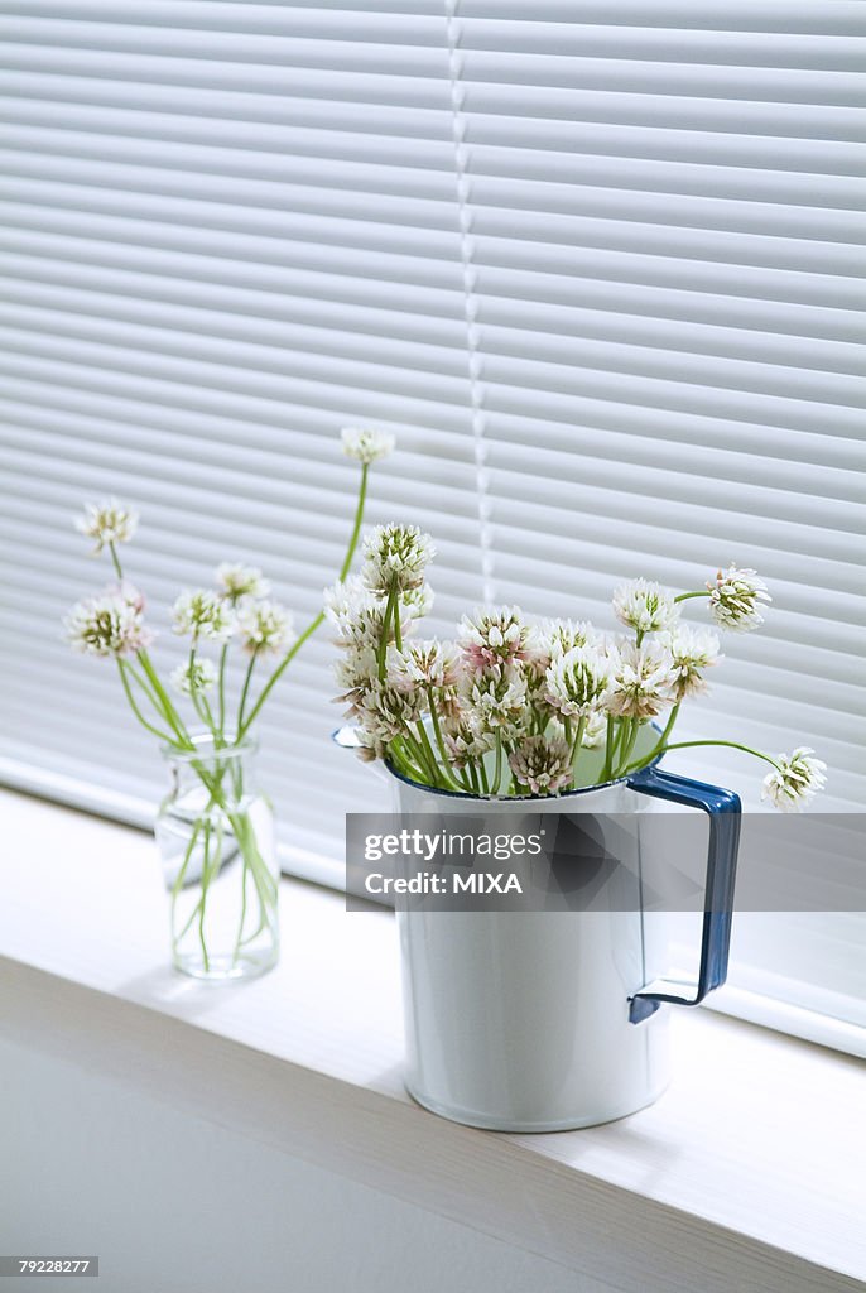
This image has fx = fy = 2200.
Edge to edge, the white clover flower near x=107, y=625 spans 1.1 inches.
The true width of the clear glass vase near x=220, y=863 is 1.7 inches.
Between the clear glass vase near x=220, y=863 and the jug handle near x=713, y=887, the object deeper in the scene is the clear glass vase.
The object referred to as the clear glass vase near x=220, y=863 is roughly 3.7 inches long.
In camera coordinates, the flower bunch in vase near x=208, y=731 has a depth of 35.7 inches.
